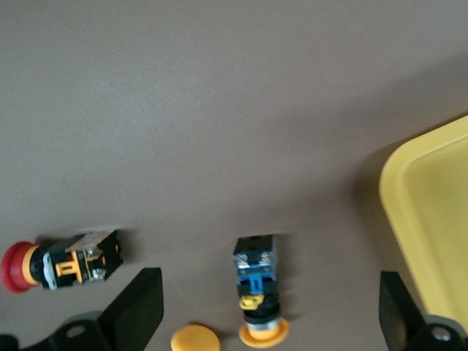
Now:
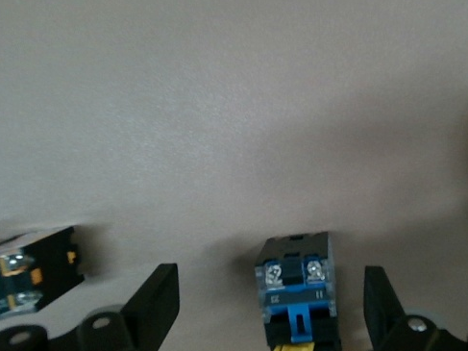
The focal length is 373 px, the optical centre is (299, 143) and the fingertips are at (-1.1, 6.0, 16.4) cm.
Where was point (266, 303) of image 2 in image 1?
[238, 274]
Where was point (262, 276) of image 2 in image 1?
[236, 260]
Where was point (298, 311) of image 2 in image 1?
[255, 278]
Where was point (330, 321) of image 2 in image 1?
[272, 283]
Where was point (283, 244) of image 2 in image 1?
[248, 242]
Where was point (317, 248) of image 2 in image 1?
[266, 245]
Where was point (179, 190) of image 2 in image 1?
[184, 209]
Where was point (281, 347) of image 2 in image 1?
[245, 296]
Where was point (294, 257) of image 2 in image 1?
[253, 250]
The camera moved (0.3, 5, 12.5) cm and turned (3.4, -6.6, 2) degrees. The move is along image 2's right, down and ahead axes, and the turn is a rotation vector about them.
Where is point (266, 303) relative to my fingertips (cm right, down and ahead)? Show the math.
Same point in image 1: (238, 274)
Lens distortion: small
With the camera's turn undone = (238, 274) rotated by (-3.4, 6.6, -2) degrees = (286, 299)
Shift in x = 286 − 266 = 20 px
Pixels from centre = 286 − 299 = -13 px
Depth = (focal length × move right − pixels from centre × move ahead) ÷ shift = (373 × 0.3 − (-13) × 12.5) ÷ 20 = (111.9 − (-162.5)) ÷ 20 = 274.4 ÷ 20 = 13.7 cm
Right of the camera = (x − centre x) × depth ÷ focal length = (266 − 299) × 13.7 ÷ 373 = -1.2 cm
Down from the camera = (y − centre y) × depth ÷ focal length = (303 − 143) × 13.7 ÷ 373 = 5.9 cm
From the fingertips = (right, down, depth) − fingertips = (-1.2, 5.9, 13.7) − (-1.1, 6.0, 16.4) = (-0.1, -0.1, -2.7) cm
If I closed now, would that point be between the fingertips? maybe
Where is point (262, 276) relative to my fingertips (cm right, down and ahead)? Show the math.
Same point in image 1: (236, 260)
Lens distortion: small
With the camera's turn undone = (236, 260) rotated by (-3.4, 6.6, -2) degrees = (283, 285)
Shift in x = 283 − 262 = 21 px
Pixels from centre = 283 − 299 = -16 px
Depth = (focal length × move right − pixels from centre × move ahead) ÷ shift = (373 × 0.3 − (-16) × 12.5) ÷ 21 = (111.9 − (-200)) ÷ 21 = 311.9 ÷ 21 = 14.9 cm
Right of the camera = (x − centre x) × depth ÷ focal length = (262 − 299) × 14.9 ÷ 373 = -1.5 cm
Down from the camera = (y − centre y) × depth ÷ focal length = (276 − 143) × 14.9 ÷ 373 = 5.3 cm
From the fingertips = (right, down, depth) − fingertips = (-1.5, 5.3, 14.9) − (-1.1, 6.0, 16.4) = (-0.4, -0.7, -1.5) cm
If I closed now, would that point be between the fingertips? yes
